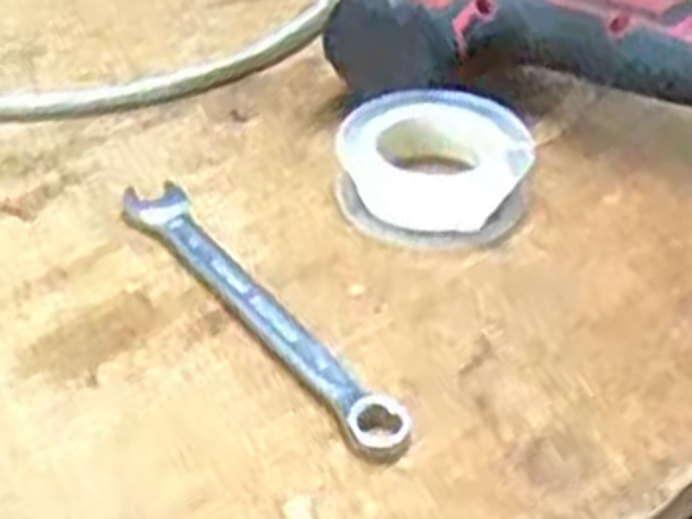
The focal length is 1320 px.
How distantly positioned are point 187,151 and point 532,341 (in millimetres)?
144

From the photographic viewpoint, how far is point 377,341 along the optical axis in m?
0.369

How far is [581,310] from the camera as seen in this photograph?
38.0 cm

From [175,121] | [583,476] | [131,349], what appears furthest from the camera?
[175,121]

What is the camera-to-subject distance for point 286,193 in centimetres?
42.7

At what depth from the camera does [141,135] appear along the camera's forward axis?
454 mm

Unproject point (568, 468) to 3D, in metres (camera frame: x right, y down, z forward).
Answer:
(0.055, 0.052, 0.332)

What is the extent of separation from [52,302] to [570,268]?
0.504 ft

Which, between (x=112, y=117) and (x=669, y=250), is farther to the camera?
(x=112, y=117)

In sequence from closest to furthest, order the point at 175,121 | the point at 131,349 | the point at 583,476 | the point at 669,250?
the point at 583,476 → the point at 131,349 → the point at 669,250 → the point at 175,121

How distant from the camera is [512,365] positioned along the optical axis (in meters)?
0.361

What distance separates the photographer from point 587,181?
0.435 m

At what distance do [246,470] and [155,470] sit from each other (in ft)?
0.074

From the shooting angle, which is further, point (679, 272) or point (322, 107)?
point (322, 107)

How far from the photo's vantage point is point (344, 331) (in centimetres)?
37.3

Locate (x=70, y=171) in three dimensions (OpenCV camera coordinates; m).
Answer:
(-0.092, -0.029, 0.436)

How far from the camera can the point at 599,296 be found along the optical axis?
0.385 metres

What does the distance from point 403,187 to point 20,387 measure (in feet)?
0.436

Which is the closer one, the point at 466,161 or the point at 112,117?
the point at 466,161

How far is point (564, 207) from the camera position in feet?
1.392

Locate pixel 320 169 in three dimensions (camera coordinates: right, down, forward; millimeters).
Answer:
(-9, -30, 435)

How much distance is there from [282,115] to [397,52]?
0.055 meters

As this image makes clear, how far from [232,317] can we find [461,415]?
0.073 metres
